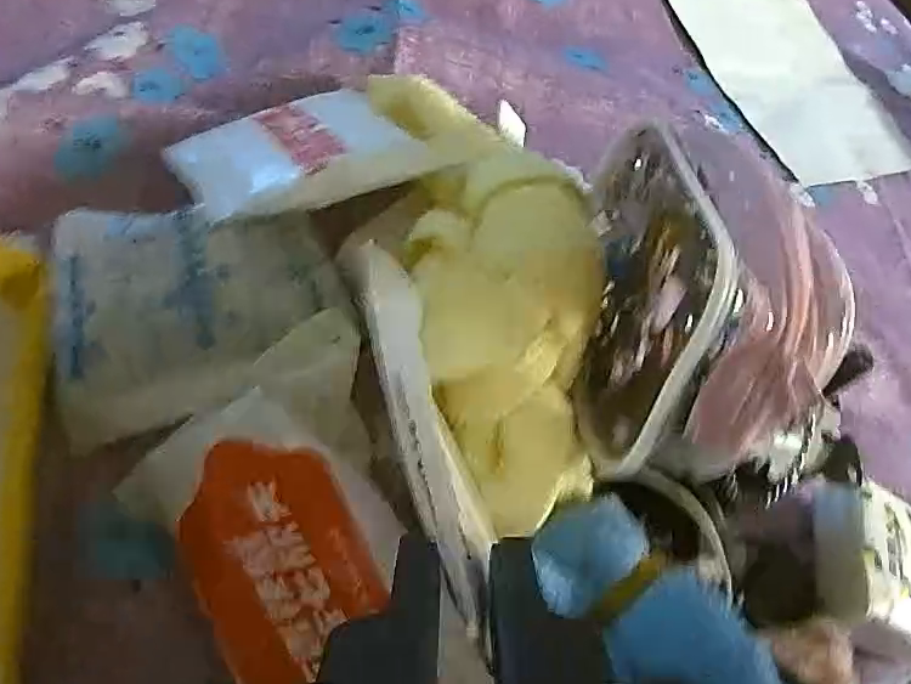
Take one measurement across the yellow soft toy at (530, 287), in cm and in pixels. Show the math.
Physical size ~ 4.5 cm
Edges: (423, 312), (602, 271)
Apparent size = sqrt((602 - 423)**2 + (312 - 271)**2) = 184 px
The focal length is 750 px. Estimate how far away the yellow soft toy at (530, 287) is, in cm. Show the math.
Distance = focal length * physical size / apparent size = 750 * 4.5 / 184 = 18.3 cm
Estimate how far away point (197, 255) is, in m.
0.179
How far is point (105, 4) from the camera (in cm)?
23.9
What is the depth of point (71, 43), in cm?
22.6
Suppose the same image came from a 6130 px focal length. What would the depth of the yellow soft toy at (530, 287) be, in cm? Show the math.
Distance = focal length * physical size / apparent size = 6130 * 4.5 / 184 = 149.9 cm
